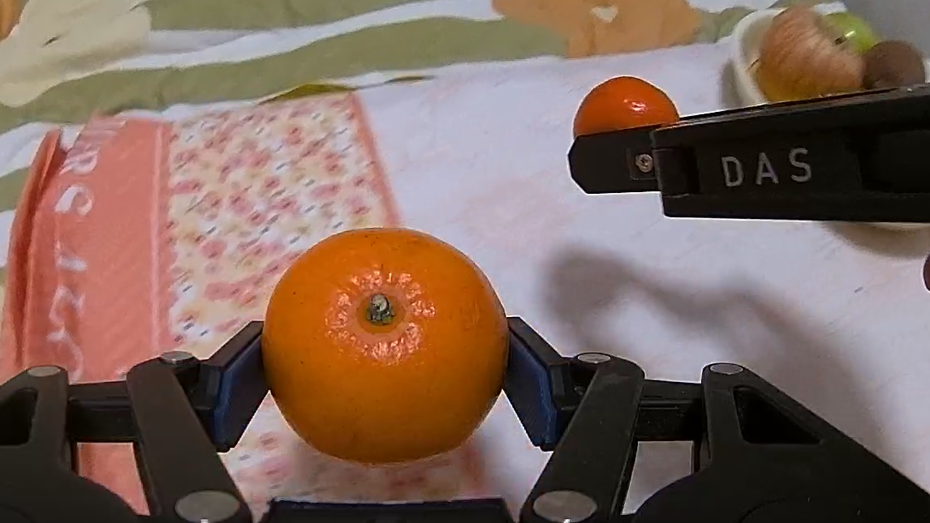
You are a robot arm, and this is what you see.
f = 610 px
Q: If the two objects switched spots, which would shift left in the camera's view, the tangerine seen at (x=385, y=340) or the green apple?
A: The green apple
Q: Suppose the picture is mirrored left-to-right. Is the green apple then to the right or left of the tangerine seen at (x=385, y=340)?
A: Left
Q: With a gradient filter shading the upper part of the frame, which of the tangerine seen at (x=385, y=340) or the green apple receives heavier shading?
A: The green apple
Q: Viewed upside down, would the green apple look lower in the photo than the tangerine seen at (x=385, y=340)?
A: Yes
